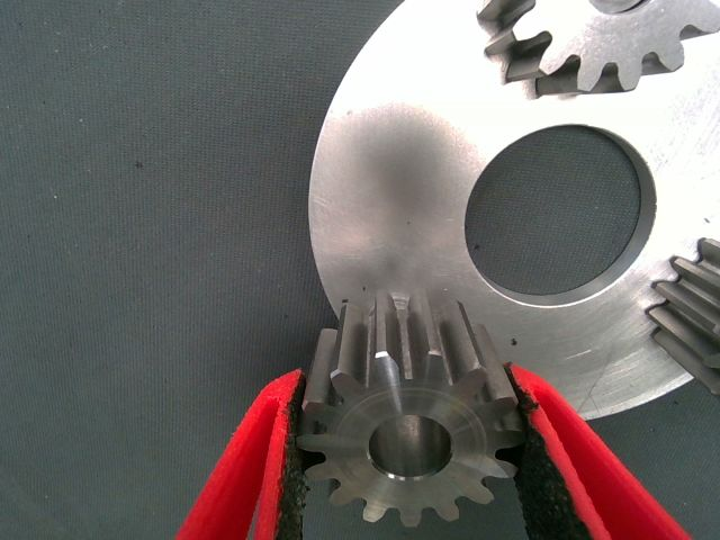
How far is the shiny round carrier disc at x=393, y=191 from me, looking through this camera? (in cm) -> roughly 12 cm
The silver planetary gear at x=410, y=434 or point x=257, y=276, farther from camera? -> point x=257, y=276
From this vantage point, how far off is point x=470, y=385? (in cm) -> roughly 8 cm
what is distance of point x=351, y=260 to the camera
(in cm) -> roughly 12 cm
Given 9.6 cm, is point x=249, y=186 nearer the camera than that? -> no
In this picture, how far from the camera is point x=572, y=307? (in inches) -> roughly 5 in
